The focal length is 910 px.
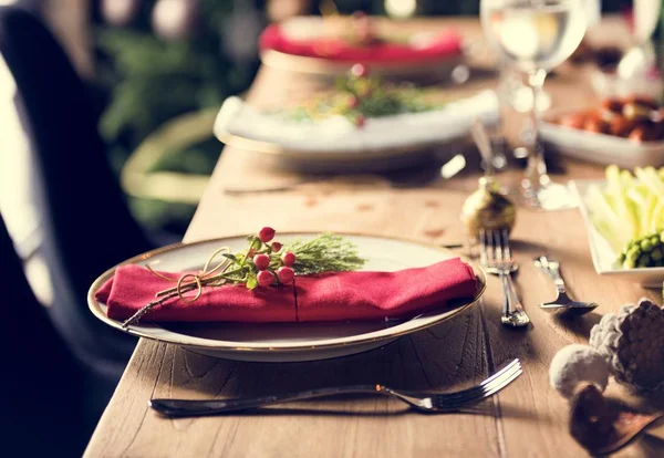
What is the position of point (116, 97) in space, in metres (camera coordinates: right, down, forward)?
(-0.87, -0.53, 3.71)

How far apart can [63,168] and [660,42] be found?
145 centimetres

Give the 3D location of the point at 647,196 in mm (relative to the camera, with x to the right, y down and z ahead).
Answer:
(354, -37, 1021)

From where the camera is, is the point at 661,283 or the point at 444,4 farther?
the point at 444,4

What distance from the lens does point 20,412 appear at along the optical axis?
1273 mm

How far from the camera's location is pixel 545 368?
77 cm

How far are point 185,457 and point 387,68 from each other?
143cm

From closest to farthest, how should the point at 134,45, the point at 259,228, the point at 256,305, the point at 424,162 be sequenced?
1. the point at 256,305
2. the point at 259,228
3. the point at 424,162
4. the point at 134,45

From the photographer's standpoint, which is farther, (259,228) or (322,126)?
(322,126)

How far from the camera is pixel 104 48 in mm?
3695

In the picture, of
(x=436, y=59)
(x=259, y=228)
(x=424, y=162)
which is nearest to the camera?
(x=259, y=228)

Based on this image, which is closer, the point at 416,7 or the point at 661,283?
the point at 661,283

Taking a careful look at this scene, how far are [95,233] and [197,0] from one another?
54.8 inches

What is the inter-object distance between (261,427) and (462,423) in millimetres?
152

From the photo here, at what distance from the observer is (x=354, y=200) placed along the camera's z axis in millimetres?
1260

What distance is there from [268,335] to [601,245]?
410mm

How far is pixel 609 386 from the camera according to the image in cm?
74

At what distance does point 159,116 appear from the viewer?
3.67m

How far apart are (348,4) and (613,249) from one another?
2.88 m

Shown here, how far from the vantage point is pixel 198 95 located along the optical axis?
11.9 feet

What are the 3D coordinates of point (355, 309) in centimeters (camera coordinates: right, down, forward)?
(2, 7, 80)

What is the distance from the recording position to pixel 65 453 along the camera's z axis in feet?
4.25

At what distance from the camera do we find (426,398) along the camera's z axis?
0.72 metres
